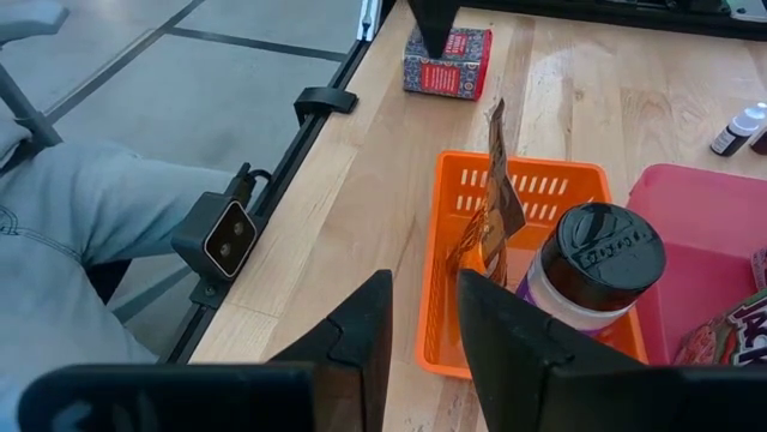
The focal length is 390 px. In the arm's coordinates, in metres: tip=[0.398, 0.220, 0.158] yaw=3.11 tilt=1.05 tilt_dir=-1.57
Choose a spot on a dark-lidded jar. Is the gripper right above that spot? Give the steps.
Dark-lidded jar: at (595, 267)
Spot straight below the gripper: (421, 414)
Offset right in the image: about 0.069 m
Offset up in the image: about 0.026 m
Image right, in the arm's axes = (cos(yaw), sin(yaw)) = (cos(3.11), sin(3.11)) = (-1.000, 0.032)
Image up, in the arm's axes = (-sin(yaw), cos(yaw)) = (-0.032, -1.000)
Move = offset right * image right + offset up * image up = 0.069 * (-1.000, 0.032) + 0.026 * (-0.032, -1.000) = (-0.070, -0.024) m
New position = tip + move = (0.398, 0.220) + (-0.070, -0.024) = (0.328, 0.196) m
Length of the move = sqrt((-0.070)^2 + (-0.024)^2) = 0.074 m
Lined up (within 0.02 m)? 0.074 >= 0.02, so no
